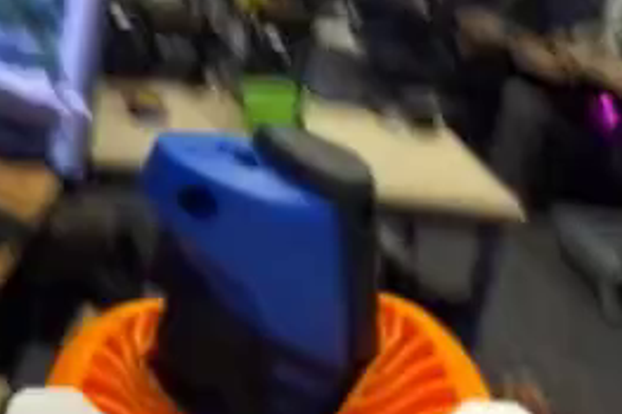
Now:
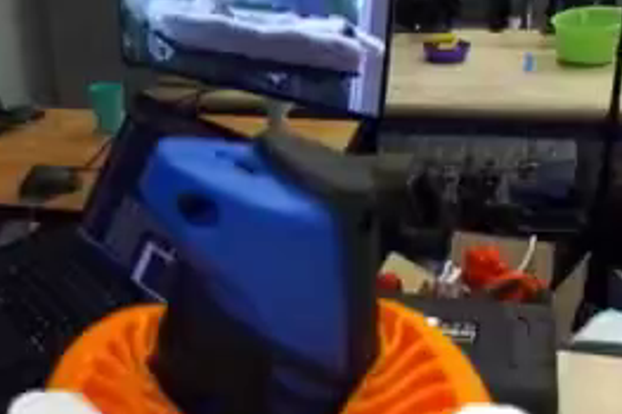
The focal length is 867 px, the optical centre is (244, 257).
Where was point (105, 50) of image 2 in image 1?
out of view
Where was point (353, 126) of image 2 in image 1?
[53, 182]
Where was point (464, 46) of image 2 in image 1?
[162, 102]
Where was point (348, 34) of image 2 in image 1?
[55, 90]
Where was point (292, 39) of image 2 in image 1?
[1, 90]
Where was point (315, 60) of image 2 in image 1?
[22, 113]
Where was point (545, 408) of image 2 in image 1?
out of view
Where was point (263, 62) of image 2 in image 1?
out of view
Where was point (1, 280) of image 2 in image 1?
out of view
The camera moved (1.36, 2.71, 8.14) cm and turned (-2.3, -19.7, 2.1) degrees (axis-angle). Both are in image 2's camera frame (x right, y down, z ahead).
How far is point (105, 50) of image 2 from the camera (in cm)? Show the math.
In image 1: out of view, so can't triangulate
Depth by eye ~ 340.3 cm
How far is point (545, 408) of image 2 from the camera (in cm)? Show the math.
In image 1: out of view, so can't triangulate
Depth by eye ~ 72.7 cm
